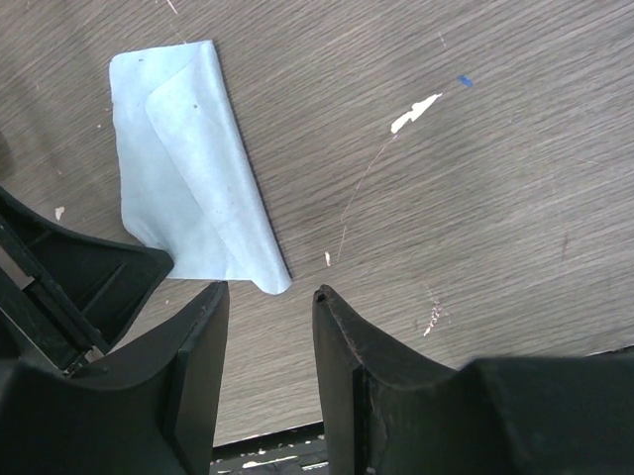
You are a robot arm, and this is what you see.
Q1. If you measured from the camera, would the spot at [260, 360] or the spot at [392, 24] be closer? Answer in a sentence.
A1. The closer one is the spot at [392, 24].

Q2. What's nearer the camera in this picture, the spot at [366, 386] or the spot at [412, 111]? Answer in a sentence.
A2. It's the spot at [366, 386].

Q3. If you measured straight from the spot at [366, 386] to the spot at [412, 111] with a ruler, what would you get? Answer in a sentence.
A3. I get 19 centimeters.

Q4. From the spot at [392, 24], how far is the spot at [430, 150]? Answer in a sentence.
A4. I get 7 centimeters.

